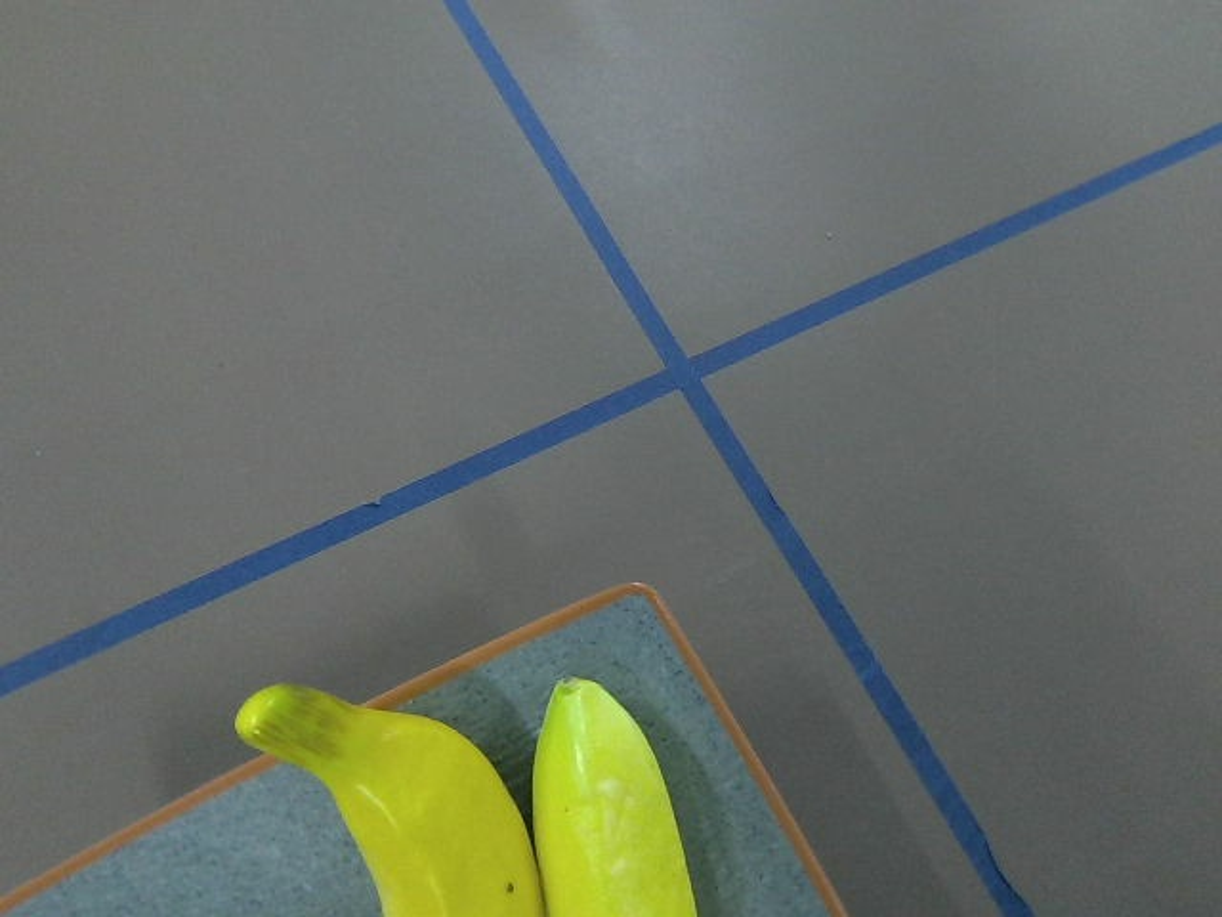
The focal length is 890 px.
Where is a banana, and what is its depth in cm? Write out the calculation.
Pixel: (430, 812)
Edges: (355, 839), (472, 745)
Size in the image = √((472 - 355)² + (839 - 745)²) = 150 px
Actual size ≈ 3.6 cm
Distance = focal length · actual size / size in the image = 890 · 3.6 / 150 = 21.4 cm
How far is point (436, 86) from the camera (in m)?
0.41
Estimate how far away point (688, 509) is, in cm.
34.9
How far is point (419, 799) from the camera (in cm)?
21.7
